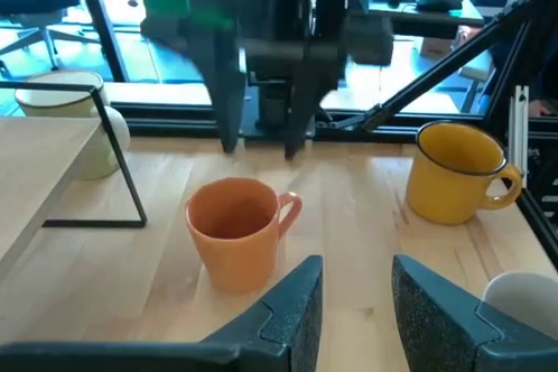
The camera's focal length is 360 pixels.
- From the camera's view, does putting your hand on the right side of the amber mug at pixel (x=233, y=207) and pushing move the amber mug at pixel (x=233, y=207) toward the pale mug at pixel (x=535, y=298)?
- No
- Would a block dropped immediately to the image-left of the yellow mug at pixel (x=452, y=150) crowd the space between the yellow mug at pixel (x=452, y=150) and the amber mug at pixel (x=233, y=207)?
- Yes
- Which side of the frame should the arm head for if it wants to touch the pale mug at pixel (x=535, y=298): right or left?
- Right
